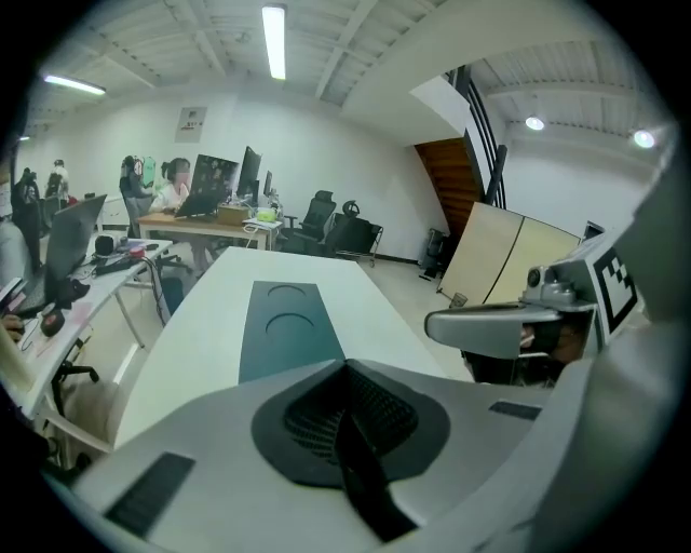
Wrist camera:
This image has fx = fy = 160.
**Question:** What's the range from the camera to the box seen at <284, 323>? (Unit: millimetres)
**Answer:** 271 millimetres

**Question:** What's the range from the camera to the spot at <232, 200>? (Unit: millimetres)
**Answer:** 1209 millimetres

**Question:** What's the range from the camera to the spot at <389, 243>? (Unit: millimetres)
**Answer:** 4170 millimetres

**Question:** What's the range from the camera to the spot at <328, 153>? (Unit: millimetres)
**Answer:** 2747 millimetres

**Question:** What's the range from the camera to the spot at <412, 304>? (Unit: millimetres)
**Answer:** 2578 millimetres

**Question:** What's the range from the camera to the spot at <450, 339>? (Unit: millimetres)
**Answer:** 106 millimetres

